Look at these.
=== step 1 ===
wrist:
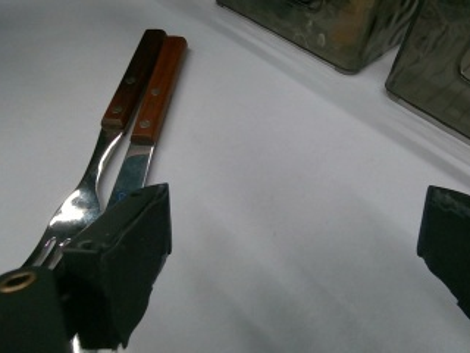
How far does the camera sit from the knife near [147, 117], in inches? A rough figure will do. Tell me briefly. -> Estimated at 7in.
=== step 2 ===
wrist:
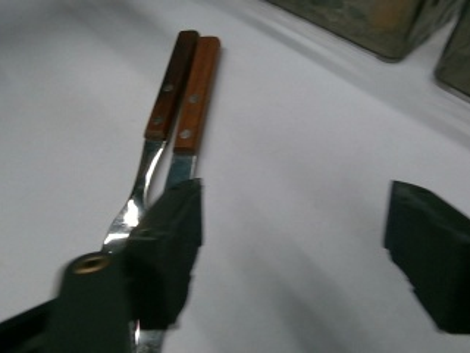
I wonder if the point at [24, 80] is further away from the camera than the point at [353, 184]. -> Yep
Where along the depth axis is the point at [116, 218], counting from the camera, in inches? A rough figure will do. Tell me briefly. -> Roughly 7in from the viewpoint.
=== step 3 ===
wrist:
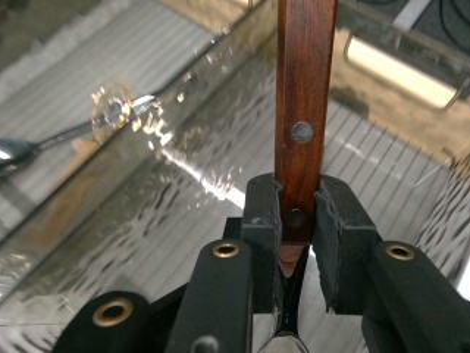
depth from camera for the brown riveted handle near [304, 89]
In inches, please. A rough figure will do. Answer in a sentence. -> I'd say 3in.
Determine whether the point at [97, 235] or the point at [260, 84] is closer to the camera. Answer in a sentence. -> That would be the point at [97, 235].
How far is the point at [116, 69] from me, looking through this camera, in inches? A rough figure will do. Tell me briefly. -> Roughly 11in.
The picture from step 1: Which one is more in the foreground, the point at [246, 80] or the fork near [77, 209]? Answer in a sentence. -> The fork near [77, 209] is nearer the lens.
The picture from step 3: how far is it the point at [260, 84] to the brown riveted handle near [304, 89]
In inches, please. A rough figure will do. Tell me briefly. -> Around 7in.
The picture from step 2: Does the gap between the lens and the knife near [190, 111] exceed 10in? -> Nope
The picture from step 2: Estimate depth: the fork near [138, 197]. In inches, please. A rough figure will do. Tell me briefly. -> 7in.
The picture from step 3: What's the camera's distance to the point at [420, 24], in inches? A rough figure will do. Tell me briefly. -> 47in, roughly.
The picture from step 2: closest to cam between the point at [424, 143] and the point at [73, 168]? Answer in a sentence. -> It's the point at [424, 143].
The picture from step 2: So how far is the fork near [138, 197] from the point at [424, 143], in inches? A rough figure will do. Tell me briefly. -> Approximately 6in.
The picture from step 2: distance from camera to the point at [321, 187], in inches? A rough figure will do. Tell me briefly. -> Looks like 6in.
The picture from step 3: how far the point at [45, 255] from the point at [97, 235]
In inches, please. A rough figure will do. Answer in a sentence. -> They're about 1in apart.
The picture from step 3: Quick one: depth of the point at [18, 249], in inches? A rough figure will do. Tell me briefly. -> Maybe 6in.
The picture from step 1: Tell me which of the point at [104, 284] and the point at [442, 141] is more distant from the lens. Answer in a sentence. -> The point at [442, 141] is more distant.
